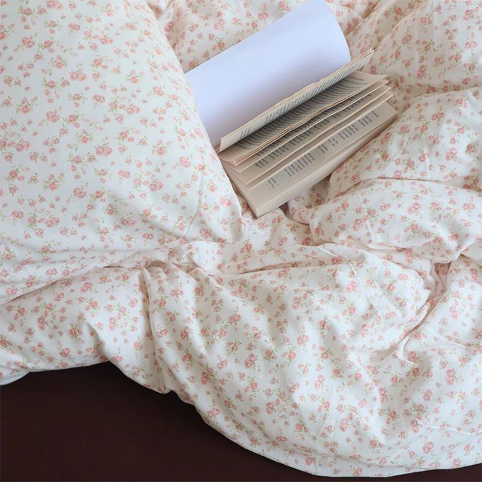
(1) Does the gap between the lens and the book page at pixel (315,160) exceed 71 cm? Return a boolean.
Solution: true
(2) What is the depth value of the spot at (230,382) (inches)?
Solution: 34.4 in
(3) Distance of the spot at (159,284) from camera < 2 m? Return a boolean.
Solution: true
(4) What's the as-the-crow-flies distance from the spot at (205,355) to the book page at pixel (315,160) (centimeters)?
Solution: 26.7 cm
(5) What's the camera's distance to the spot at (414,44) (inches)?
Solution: 40.4 in
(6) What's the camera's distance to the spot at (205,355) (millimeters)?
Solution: 880 mm
